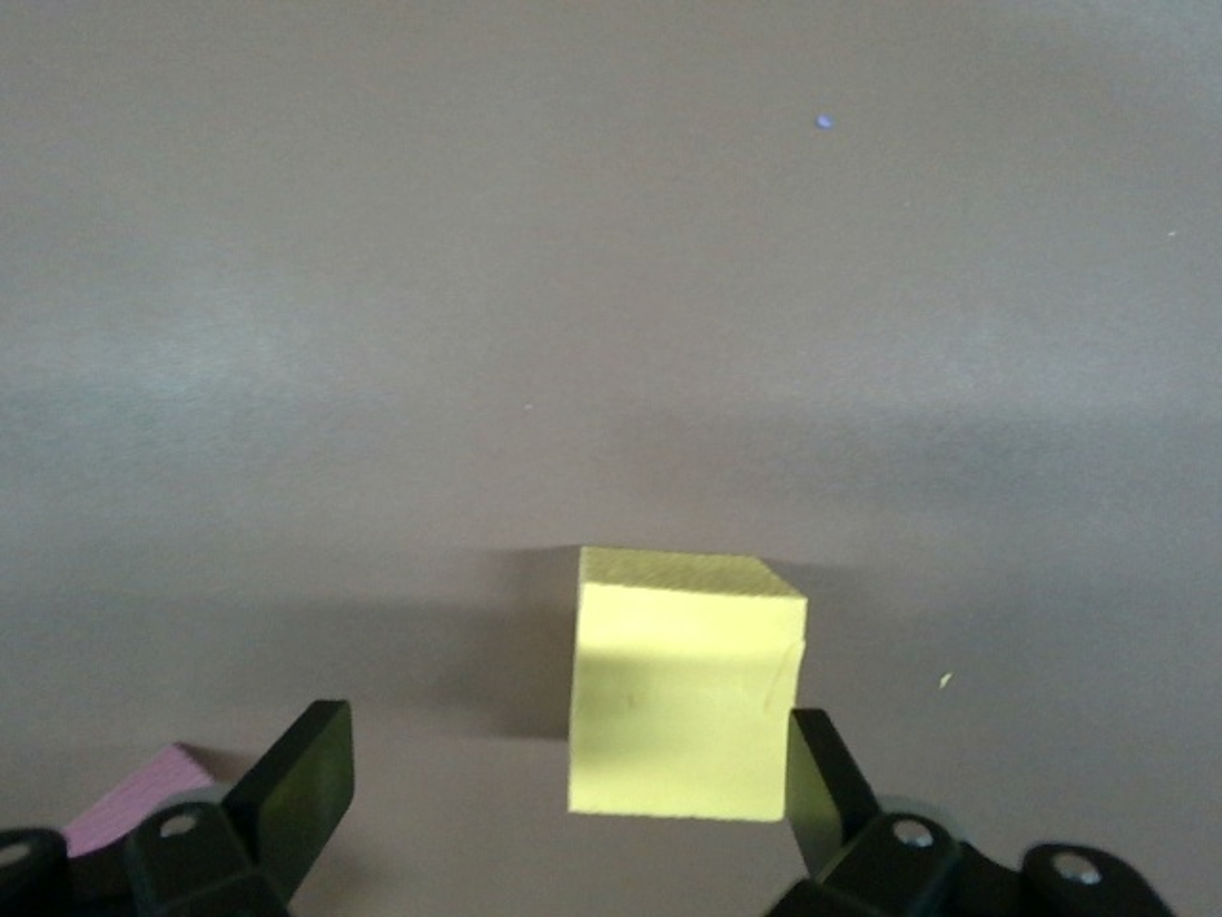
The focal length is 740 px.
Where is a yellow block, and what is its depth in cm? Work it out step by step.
Location: (690, 639)
Opposite edges: (574, 678), (795, 693)
Span in pixels = √((795 - 574)² + (693 - 678)²) = 222 px
True span ≈ 6.0 cm
Depth = focal length · true span / span in pixels = 740 · 6.0 / 222 = 20.0 cm
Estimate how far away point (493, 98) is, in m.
0.24
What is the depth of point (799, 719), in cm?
14.3
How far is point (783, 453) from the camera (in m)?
0.25
